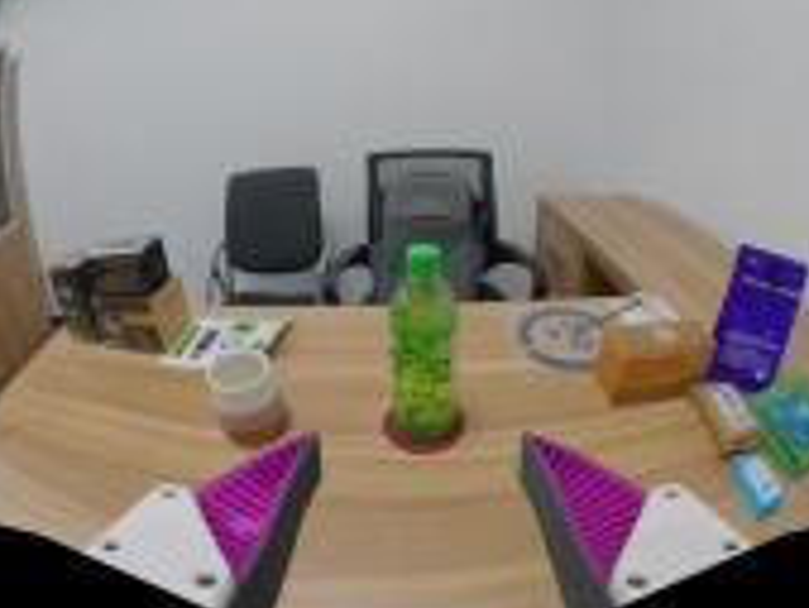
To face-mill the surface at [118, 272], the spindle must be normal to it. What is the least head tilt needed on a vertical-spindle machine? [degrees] 87
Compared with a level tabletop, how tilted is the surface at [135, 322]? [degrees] 89
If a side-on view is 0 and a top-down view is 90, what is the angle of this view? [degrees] 29
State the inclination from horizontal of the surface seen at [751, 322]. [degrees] 78
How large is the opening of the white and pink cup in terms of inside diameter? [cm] 6.7
